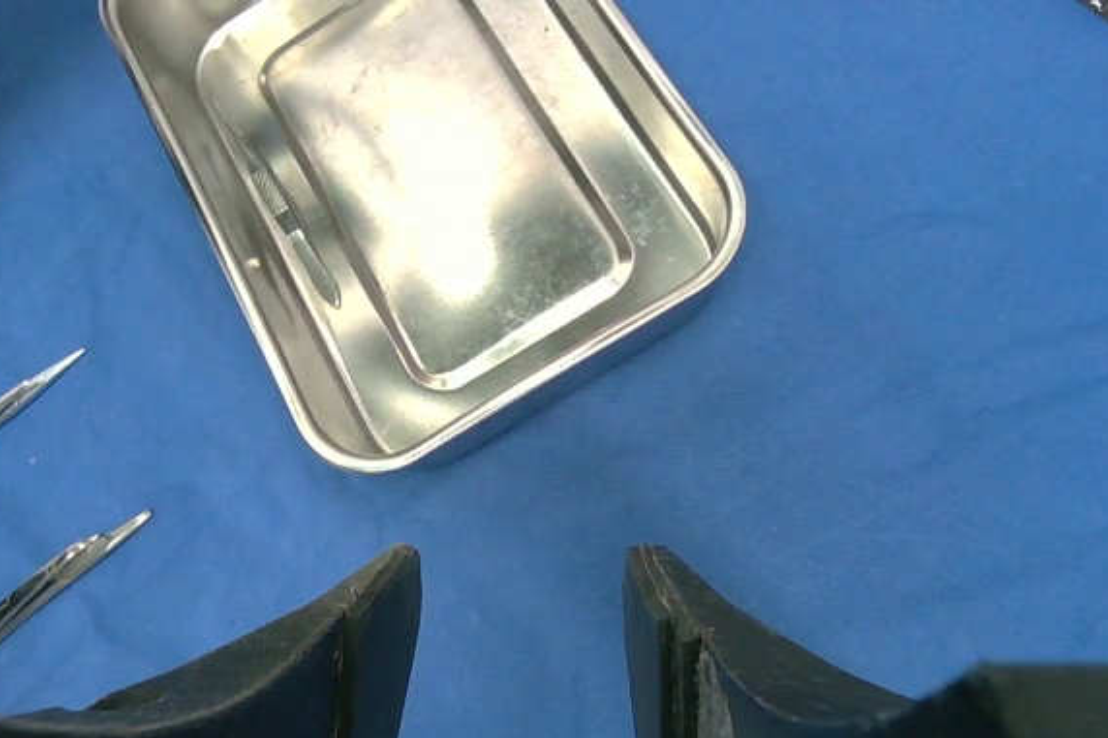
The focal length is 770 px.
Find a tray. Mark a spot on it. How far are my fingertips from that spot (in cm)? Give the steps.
Where the fingertips would meet: pixel (519, 558), depth ≈ 14.9 cm
Tray: pixel (463, 198), depth ≈ 29.5 cm
Ahead = object depth − fingertip depth = 29.5 − 14.9 = 14.6 cm
Right of the fingertips ≈ -3.0 cm
Down from the fingertips ≈ -12.3 cm
Total distance = √(ahead² + right² + down²) = √(14.6² + (-3.0)² + (-12.3)²) = 19.3 cm
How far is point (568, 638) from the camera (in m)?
0.260
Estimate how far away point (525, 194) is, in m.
0.290
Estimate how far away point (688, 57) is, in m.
0.287
